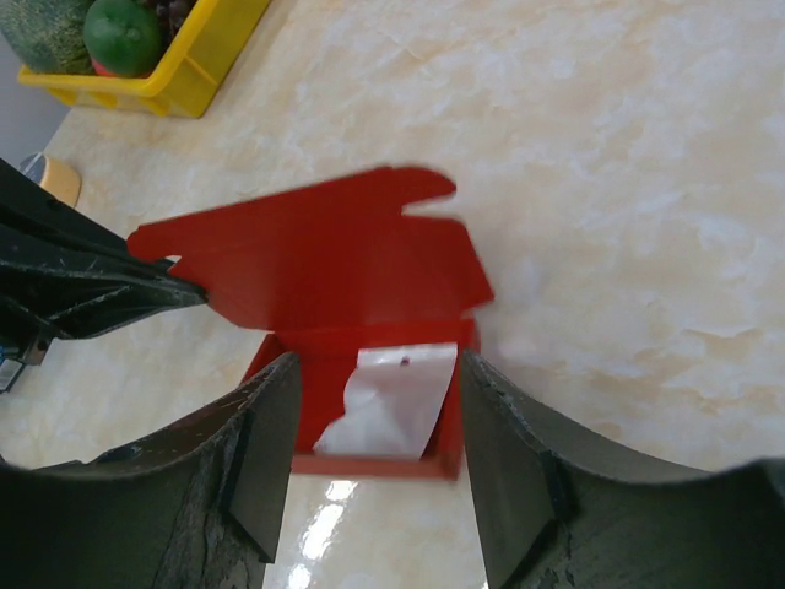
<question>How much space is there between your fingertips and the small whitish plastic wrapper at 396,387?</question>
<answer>About 12.4cm.</answer>
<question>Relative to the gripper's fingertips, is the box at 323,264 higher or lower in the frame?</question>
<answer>Higher.</answer>
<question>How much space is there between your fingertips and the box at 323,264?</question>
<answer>About 8.3cm.</answer>
